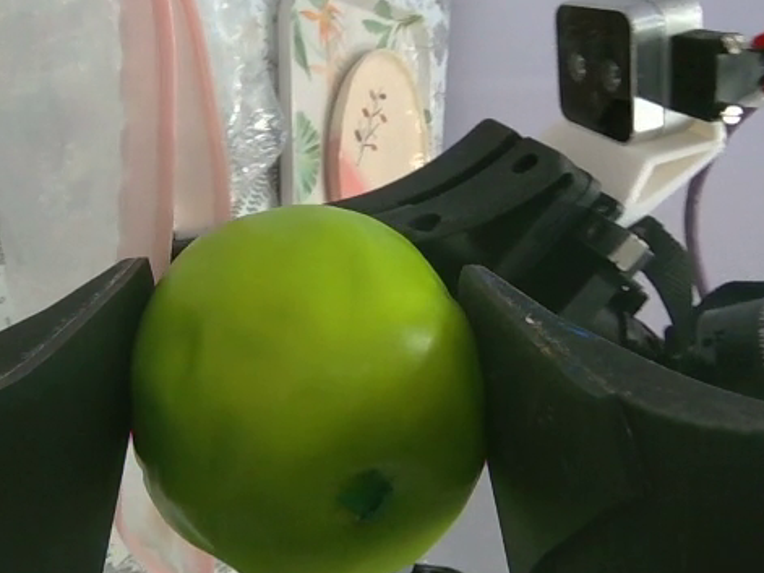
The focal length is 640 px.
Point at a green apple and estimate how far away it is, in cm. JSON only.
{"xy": [309, 382], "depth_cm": 10.4}
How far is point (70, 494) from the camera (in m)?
0.098
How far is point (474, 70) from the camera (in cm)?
84.5
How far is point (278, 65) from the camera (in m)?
0.467
